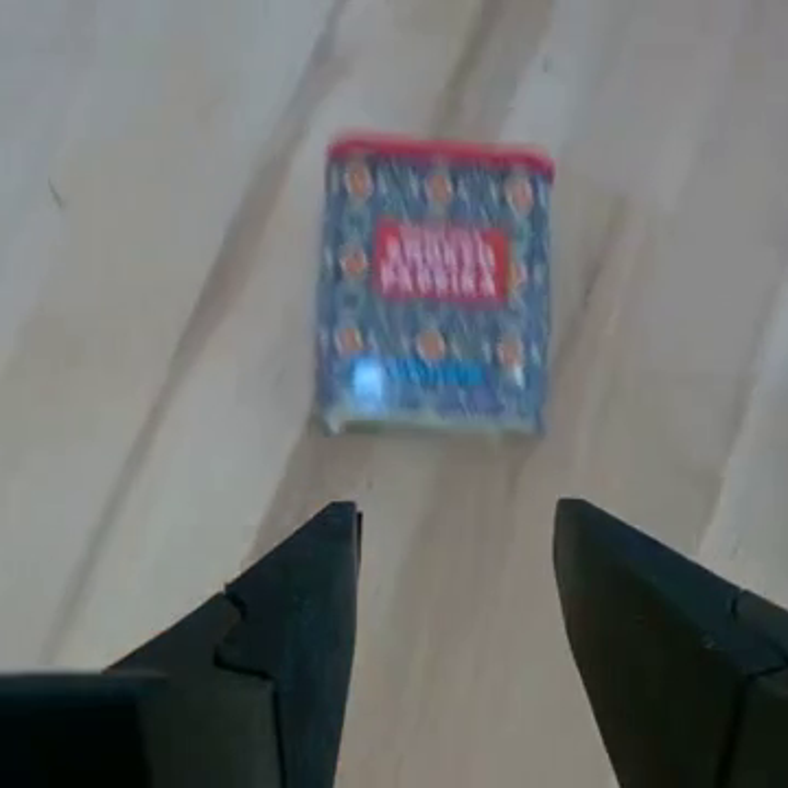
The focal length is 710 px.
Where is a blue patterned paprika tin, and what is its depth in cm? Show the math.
Position in the image: (436, 211)
Endpoints: (429, 426), (437, 144)
Size in the image = √((437 − 429)² + (426 − 144)²) = 282 px
Real size ≈ 7.8 cm
Depth = focal length × real size / size in the image = 710 × 7.8 / 282 = 19.6 cm
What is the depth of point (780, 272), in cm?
25.4
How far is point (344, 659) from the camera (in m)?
0.090
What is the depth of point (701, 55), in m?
0.260
